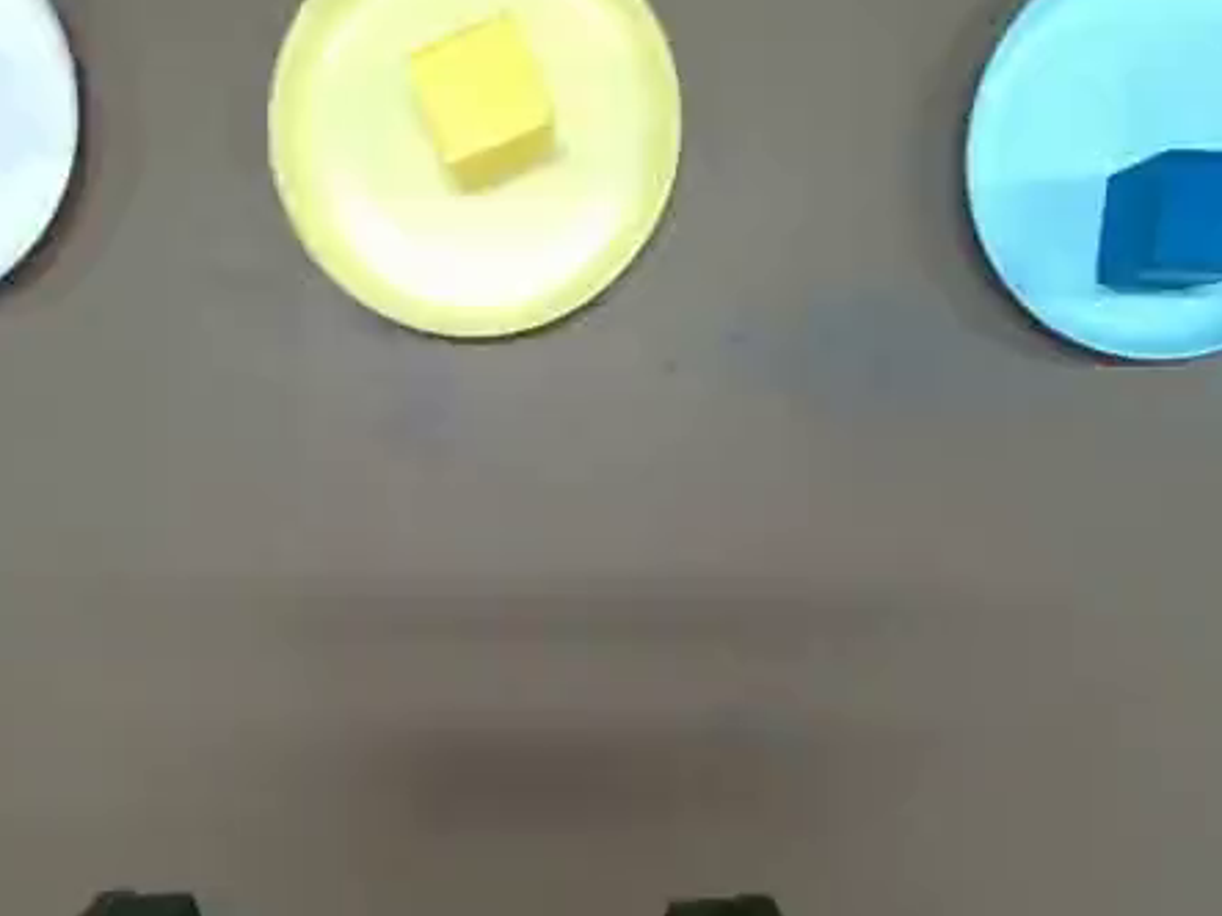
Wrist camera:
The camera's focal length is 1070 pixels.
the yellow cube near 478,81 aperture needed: 5 centimetres
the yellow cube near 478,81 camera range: 44 centimetres
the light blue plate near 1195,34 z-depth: 48 centimetres
